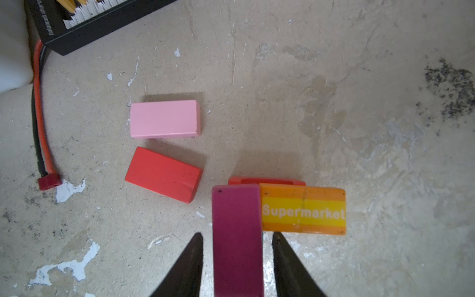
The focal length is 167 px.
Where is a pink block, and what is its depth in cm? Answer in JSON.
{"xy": [164, 119], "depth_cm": 15.0}
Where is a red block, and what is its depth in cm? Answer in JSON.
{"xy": [164, 174], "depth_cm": 14.6}
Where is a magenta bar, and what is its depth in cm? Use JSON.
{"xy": [235, 205], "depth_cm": 9.8}
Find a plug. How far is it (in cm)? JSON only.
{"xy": [49, 179], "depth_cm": 15.3}
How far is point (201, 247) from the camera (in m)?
0.09
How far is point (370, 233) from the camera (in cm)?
15.3
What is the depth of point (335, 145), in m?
0.16
